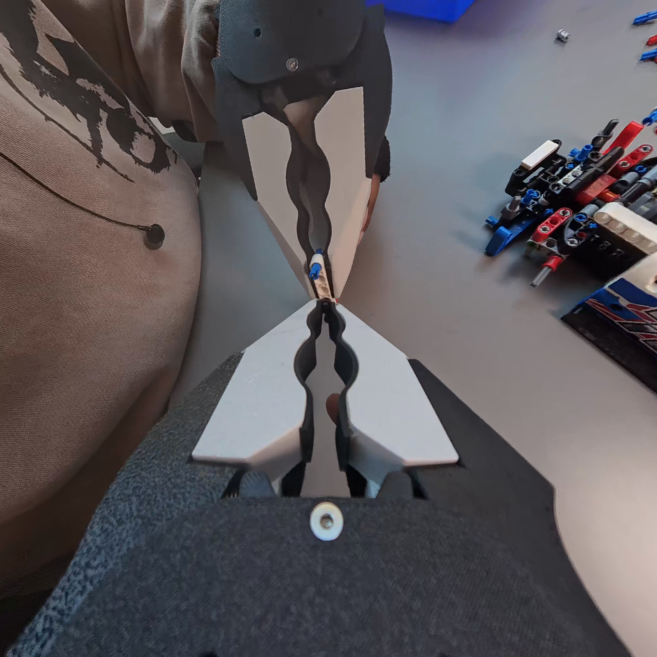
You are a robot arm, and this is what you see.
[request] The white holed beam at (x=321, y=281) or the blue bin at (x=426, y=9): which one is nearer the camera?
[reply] The white holed beam.
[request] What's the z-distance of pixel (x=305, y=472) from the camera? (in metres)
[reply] Estimated at 0.176 metres.
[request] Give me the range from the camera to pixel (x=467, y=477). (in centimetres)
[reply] Estimated at 6.0 centimetres.
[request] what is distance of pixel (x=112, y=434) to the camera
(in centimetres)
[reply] Roughly 19.1 centimetres.
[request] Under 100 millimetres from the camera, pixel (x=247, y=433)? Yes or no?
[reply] yes
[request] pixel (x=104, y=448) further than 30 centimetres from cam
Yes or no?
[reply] no
